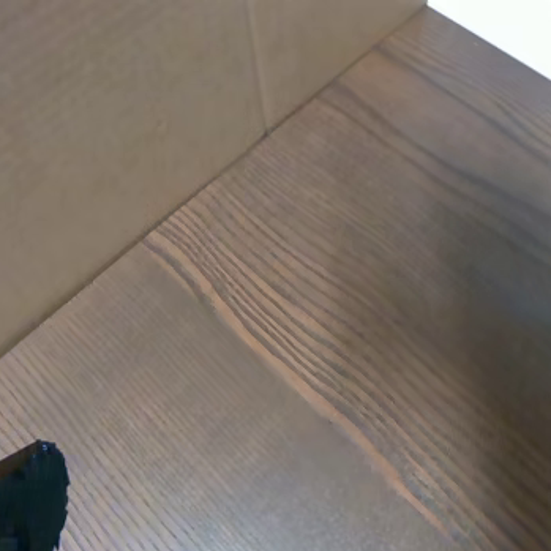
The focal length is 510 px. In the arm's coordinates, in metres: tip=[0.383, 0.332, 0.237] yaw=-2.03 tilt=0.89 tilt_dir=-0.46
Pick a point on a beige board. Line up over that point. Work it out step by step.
Beige board: pixel (314, 33)
Going straight down, the gripper lands at: (295, 506)
Error right in the picture ≈ 0.012 m
Error up in the picture ≈ 0.327 m
Picture right, in the arm's axes = (cos(yaw), sin(yaw)) = (cos(-2.03), sin(-2.03)) = (-0.443, -0.896)
Picture up, in the arm's axes = (-sin(yaw), cos(yaw)) = (0.896, -0.443)
Move = error right × picture right + error up × picture up = 0.012 × (-0.443, -0.896) + 0.327 × (0.896, -0.443) = (0.288, -0.156) m
Target = tip + move = (0.383, 0.332) + (0.288, -0.156) = (0.671, 0.176) m
Length of the move = √(0.288² + (-0.156)²) = 0.328 m
Lined up already (within 0.02 m)? 0.328 ≥ 0.02, so no
